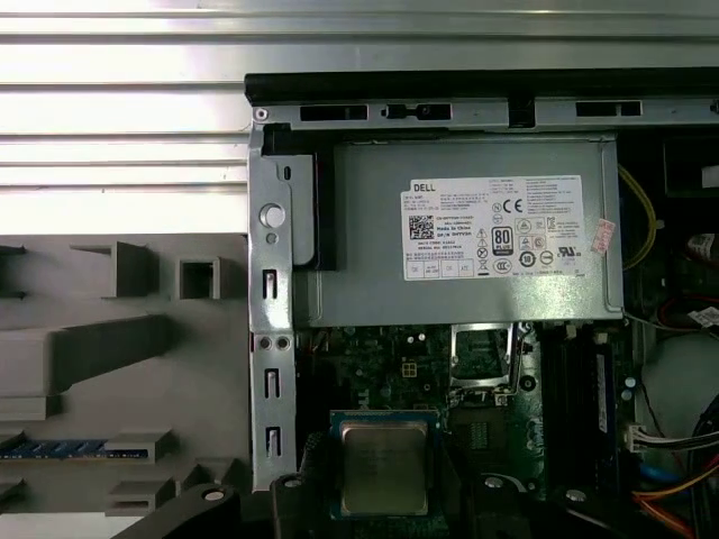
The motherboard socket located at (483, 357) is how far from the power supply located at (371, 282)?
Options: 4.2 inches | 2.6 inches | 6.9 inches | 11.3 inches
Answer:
6.9 inches
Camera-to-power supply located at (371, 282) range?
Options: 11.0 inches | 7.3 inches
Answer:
7.3 inches
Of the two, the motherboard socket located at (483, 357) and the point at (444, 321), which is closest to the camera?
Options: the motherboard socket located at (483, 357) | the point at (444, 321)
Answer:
the point at (444, 321)
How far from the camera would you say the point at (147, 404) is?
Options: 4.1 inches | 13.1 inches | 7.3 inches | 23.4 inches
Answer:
13.1 inches
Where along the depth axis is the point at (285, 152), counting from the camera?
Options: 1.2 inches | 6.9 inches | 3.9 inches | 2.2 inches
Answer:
6.9 inches
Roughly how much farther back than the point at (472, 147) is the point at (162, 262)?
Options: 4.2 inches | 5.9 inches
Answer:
5.9 inches
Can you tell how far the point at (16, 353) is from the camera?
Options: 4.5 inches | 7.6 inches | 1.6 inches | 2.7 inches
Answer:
7.6 inches
